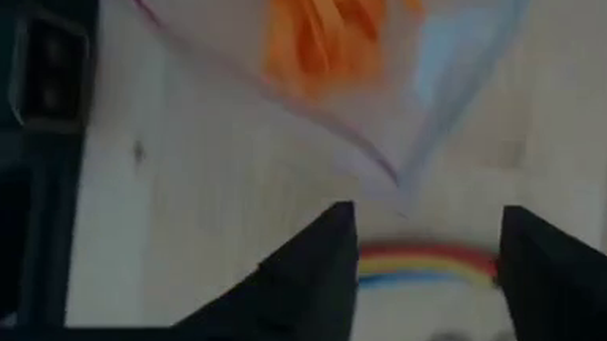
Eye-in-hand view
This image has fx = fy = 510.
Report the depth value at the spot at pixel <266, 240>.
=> Approx. 0.246 m.
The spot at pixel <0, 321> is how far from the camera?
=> Approx. 0.254 m.
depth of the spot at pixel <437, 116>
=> Approx. 0.238 m.
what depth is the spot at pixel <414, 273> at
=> Approx. 0.242 m.
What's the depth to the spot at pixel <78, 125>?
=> Approx. 0.236 m.
